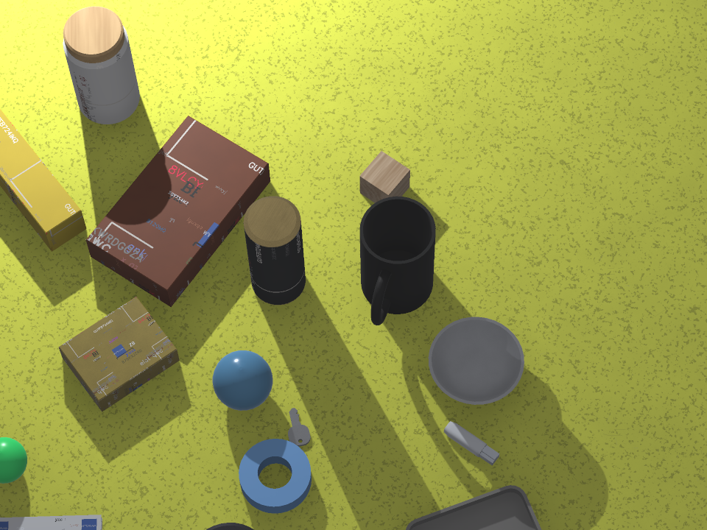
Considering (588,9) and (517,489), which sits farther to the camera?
(588,9)

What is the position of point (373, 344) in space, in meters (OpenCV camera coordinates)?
(0.019, 0.077, 1.966)

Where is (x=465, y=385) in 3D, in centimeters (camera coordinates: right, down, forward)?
(10.7, 11.5, 194.2)

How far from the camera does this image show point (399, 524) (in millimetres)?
1885

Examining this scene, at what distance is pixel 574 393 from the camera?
194.1 centimetres

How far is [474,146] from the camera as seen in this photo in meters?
2.061

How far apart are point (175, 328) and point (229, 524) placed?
0.269 m

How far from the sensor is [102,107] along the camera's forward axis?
6.695ft

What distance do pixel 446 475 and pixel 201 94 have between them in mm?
482

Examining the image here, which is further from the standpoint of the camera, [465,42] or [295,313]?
[465,42]

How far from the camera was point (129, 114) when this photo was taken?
2.073m

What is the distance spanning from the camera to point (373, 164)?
2.013 m

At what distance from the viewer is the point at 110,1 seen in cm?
214.5

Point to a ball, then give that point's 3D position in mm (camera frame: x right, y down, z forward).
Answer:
[242,380], at (-103, 107, 1892)

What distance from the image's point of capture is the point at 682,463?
190.8 centimetres

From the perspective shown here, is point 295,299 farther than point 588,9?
No

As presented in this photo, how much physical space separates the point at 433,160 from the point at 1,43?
469mm

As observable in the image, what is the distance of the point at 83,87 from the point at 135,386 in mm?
306
